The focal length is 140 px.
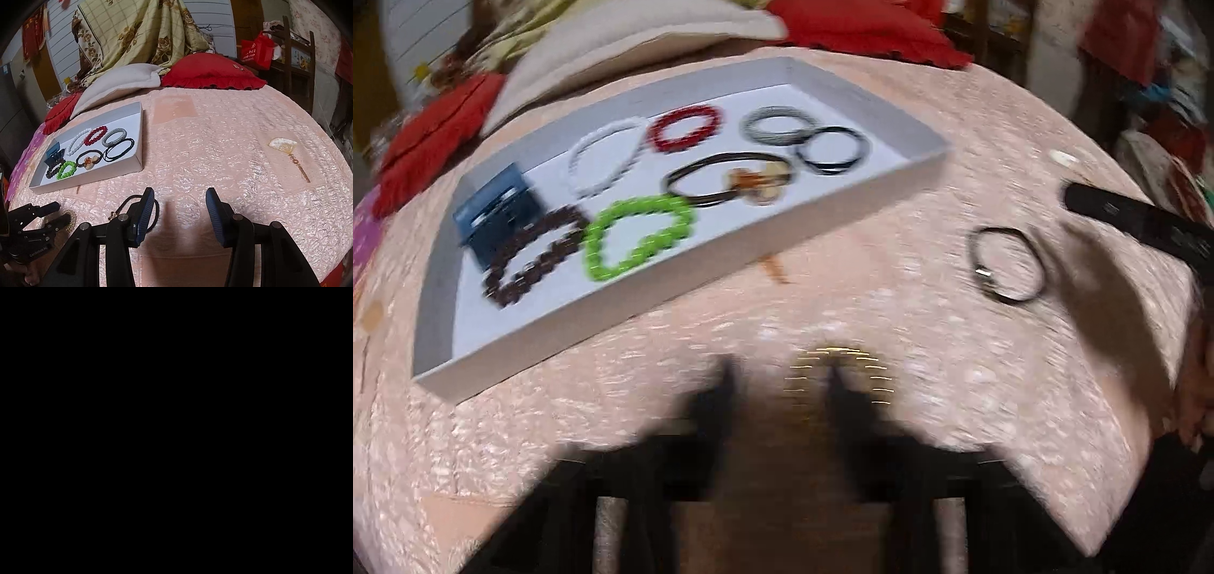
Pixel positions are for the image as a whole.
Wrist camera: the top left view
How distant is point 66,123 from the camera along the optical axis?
46.1cm

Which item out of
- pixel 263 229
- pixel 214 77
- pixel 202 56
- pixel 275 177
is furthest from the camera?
pixel 202 56

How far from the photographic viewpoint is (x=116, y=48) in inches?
27.28

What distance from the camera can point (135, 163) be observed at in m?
0.19

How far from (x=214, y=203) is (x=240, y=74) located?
0.45 meters

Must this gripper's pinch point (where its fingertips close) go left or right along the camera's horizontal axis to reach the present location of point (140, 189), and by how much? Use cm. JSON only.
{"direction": "left", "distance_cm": 5.2}

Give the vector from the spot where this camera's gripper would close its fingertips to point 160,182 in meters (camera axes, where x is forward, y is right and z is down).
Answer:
(0.054, -0.025, -0.001)

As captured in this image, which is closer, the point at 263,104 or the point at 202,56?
the point at 263,104

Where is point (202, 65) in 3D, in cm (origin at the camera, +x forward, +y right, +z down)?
(40.1, 8.8, -32.7)

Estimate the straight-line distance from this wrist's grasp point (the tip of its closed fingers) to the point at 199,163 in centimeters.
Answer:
7.7

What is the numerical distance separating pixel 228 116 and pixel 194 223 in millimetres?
224

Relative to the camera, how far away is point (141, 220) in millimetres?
77

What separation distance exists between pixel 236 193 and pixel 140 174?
13.9 cm

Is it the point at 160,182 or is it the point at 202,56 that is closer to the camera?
the point at 160,182

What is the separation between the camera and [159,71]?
0.54 meters

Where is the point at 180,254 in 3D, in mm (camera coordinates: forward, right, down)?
(115, 3, 101)

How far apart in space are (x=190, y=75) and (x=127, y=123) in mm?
284

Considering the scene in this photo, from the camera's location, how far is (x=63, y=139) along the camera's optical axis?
13.01 inches

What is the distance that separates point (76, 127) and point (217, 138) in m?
0.39

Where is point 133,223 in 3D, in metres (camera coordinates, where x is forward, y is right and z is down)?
(0.072, -0.026, 0.040)

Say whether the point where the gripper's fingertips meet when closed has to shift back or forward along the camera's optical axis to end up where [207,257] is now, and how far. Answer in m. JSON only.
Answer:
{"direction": "back", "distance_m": 0.020}

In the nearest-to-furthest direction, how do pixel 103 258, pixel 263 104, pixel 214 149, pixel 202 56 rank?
pixel 103 258 < pixel 214 149 < pixel 263 104 < pixel 202 56

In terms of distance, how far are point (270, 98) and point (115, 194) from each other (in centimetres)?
45.7

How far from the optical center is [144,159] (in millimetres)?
219

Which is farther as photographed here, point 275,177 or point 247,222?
point 275,177

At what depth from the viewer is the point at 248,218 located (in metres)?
0.13

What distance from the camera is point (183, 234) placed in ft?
0.43
